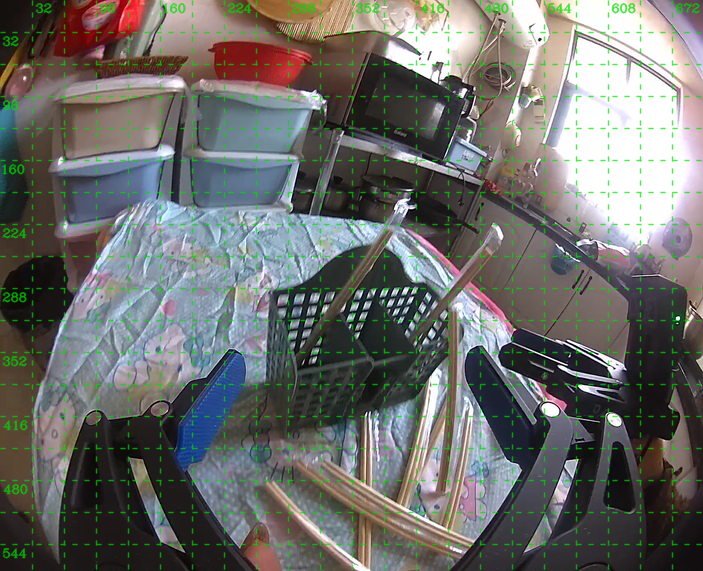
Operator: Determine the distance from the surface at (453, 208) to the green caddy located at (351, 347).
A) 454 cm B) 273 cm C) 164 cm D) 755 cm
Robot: C)
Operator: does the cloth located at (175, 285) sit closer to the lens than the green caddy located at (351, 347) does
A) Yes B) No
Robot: B)
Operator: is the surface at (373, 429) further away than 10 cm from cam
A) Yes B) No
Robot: A)
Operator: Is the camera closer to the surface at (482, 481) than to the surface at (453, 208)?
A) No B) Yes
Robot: B)
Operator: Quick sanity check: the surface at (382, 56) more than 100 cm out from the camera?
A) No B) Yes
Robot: A)
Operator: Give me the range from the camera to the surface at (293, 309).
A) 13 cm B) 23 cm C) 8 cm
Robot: B)
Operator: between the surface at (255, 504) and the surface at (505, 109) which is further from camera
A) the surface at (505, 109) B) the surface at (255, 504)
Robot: A)
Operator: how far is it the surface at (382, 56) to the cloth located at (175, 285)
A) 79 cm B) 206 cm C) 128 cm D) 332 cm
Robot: A)
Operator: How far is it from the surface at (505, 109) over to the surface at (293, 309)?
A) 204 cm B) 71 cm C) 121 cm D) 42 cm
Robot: A)
